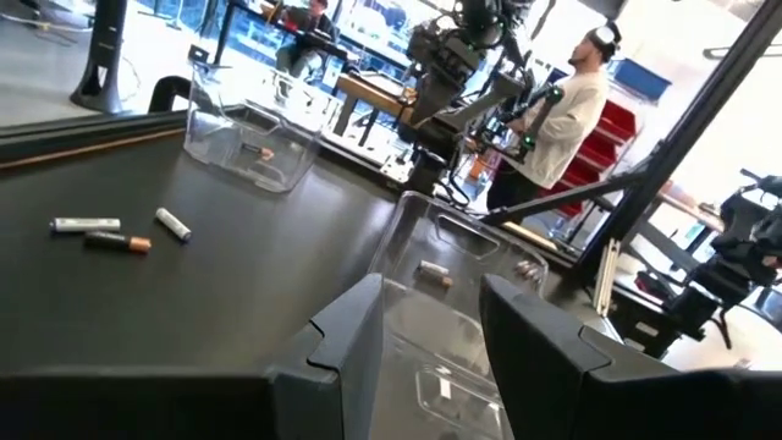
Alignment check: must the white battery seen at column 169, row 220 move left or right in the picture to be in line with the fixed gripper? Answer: Right
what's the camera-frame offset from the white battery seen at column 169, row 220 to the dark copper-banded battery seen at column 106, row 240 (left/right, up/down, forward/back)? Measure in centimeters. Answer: Left: 2.2 centimetres, then down: 1.6 centimetres, then back: 4.7 centimetres
